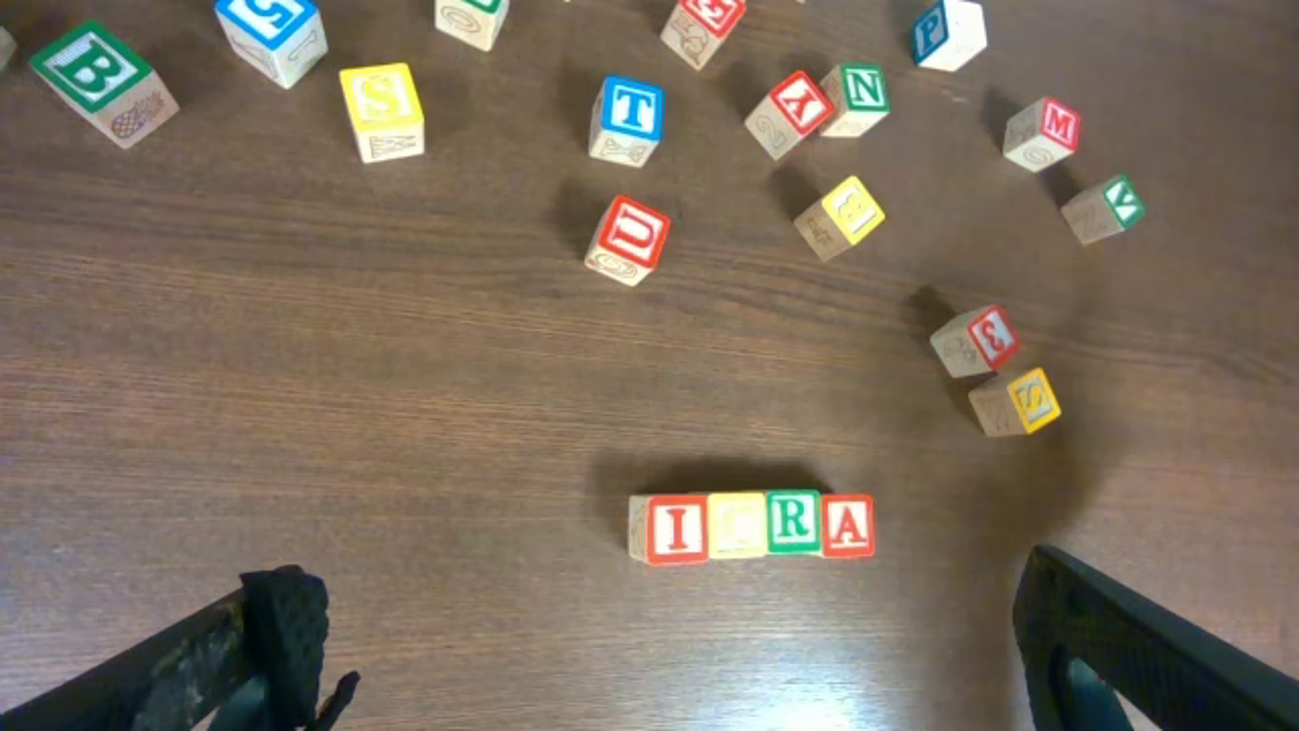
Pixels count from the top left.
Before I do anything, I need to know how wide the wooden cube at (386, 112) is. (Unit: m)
My estimate is 0.031 meters.

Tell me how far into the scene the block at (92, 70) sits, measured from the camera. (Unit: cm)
It's roughly 26.0 centimeters from the lens.

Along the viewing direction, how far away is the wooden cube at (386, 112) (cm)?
Estimated at 29.4 centimeters.

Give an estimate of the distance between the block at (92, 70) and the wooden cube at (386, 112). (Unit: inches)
~4.3 inches

